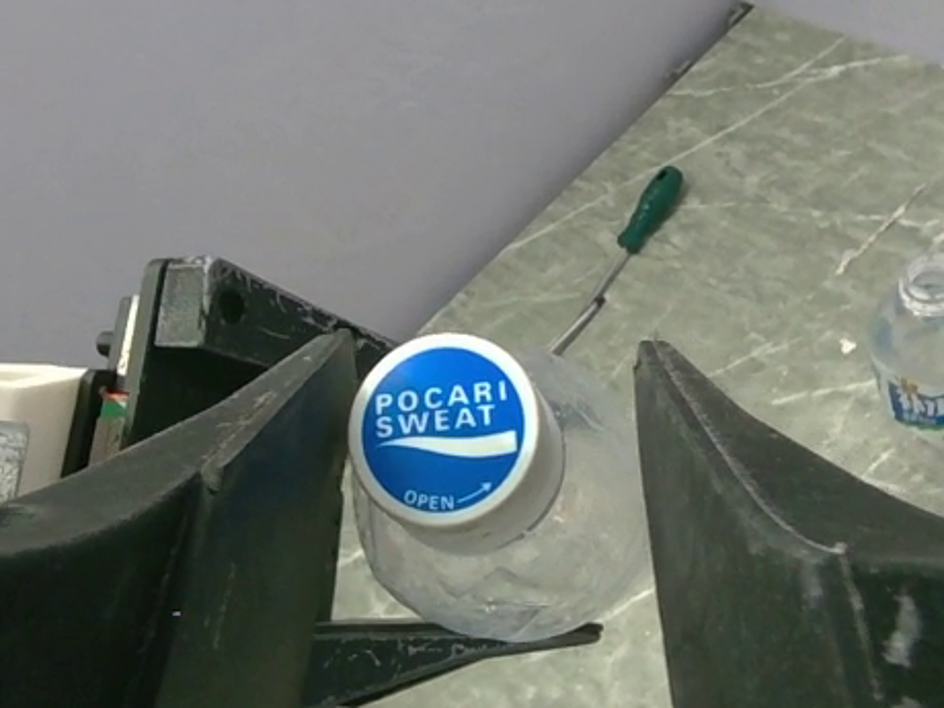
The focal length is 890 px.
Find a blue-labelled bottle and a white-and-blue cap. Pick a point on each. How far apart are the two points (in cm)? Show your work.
Blue-labelled bottle: pixel (940, 323), depth: about 44.9 cm
White-and-blue cap: pixel (452, 436), depth: about 12.6 cm
Gap across the image: about 22.1 cm
Depth gap = 44.9 - 12.6 = 32.3 cm
Total distance = sqrt(gap across the image^2 + depth gap^2) = sqrt(22.1^2 + 32.3^2) = 39.1 cm
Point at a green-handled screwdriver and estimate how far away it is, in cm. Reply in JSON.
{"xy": [657, 204], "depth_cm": 78.9}
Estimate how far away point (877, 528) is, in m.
0.070
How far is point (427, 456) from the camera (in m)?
0.126
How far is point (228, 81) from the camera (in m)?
0.664
